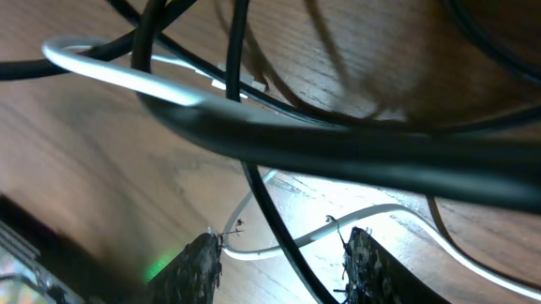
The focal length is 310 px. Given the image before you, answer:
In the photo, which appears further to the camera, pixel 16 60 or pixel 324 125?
pixel 16 60

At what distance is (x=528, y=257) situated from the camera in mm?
116

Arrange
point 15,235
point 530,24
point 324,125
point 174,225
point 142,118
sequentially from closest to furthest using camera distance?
point 530,24 < point 324,125 < point 142,118 < point 174,225 < point 15,235

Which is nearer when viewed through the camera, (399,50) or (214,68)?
(399,50)

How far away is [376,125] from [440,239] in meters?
0.06

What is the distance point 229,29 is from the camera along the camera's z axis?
0.14 meters

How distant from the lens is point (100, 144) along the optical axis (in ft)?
0.72

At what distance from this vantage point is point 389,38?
0.356 feet

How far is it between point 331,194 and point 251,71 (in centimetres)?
6.9

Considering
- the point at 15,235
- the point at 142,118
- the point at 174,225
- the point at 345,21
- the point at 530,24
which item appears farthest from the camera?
the point at 15,235

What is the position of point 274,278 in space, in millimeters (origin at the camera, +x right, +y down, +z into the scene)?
(2, 79, 190)

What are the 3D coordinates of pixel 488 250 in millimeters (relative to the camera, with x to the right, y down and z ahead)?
(89, 40, 122)

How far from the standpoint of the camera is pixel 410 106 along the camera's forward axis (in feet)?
0.38

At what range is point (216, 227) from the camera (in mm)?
197

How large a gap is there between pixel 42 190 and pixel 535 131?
372 mm

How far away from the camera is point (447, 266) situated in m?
0.13

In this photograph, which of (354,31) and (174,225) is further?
(174,225)

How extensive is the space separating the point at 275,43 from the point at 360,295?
0.326 feet

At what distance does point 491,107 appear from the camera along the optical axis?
4.03 inches

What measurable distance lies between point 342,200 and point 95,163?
0.19 meters

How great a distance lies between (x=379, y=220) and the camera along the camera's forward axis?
0.459 ft

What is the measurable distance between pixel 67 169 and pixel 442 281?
0.918ft

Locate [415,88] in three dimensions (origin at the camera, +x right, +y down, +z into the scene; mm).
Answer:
(54, -23, 111)
